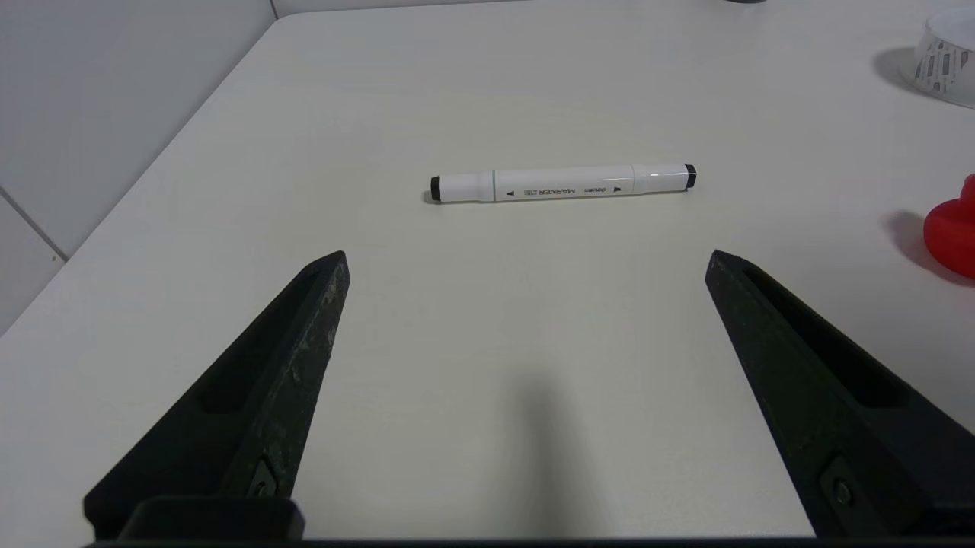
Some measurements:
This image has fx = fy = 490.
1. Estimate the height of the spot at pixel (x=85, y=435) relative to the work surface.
0.0 centimetres
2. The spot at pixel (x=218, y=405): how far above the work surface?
10.6 centimetres
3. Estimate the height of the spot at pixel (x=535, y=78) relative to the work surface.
0.0 centimetres
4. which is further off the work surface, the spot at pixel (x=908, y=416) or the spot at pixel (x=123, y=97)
the spot at pixel (x=908, y=416)
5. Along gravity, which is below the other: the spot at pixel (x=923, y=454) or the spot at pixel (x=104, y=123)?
the spot at pixel (x=104, y=123)
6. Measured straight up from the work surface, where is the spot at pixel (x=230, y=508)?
11.3 centimetres
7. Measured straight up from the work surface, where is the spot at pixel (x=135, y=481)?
11.1 centimetres
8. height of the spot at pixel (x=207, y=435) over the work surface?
10.9 centimetres
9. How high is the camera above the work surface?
17.1 centimetres
